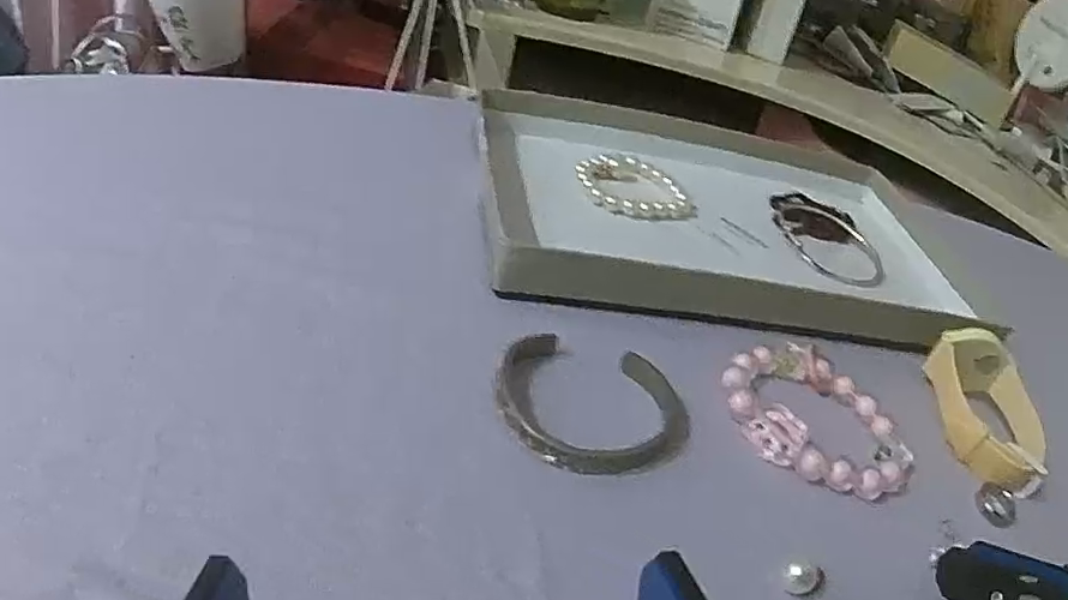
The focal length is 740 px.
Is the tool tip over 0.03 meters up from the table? Yes
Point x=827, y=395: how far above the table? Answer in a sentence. Relative to the table, the height of point x=827, y=395 is 0.00 meters.
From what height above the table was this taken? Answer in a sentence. The camera is 0.18 meters above the table.
